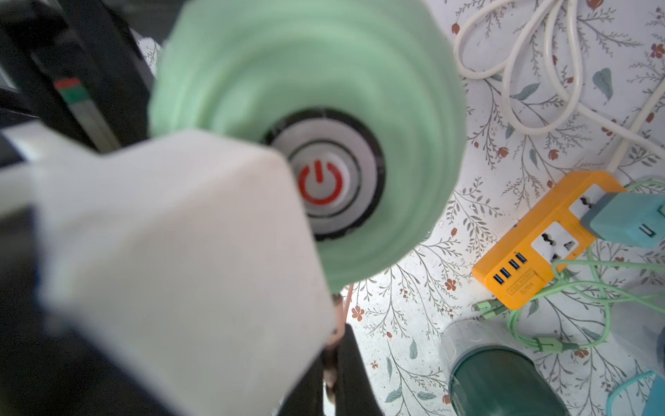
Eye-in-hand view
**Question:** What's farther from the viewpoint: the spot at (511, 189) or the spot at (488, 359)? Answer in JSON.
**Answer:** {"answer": "spot at (511, 189)"}

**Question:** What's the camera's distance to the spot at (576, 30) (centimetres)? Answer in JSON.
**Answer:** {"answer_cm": 26}

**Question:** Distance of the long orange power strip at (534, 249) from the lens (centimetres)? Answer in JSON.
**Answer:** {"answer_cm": 26}

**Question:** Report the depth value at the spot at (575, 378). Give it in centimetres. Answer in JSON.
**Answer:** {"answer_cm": 29}

